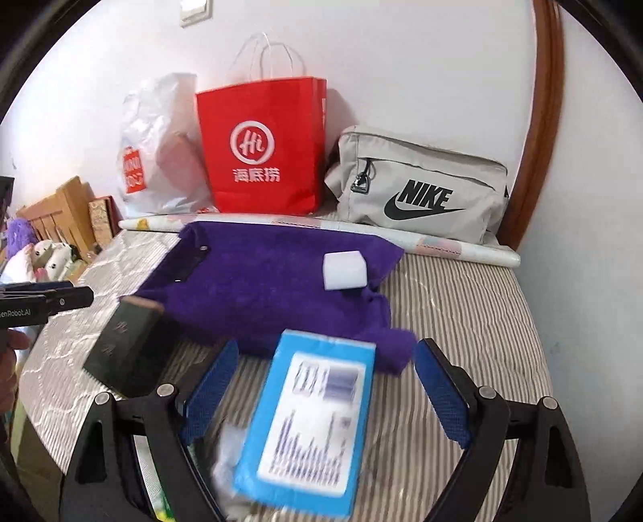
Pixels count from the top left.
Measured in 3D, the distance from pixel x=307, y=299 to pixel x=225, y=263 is 0.155 m.
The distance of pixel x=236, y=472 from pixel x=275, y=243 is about 0.333 m.
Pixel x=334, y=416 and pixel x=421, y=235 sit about 0.325 m from each other.
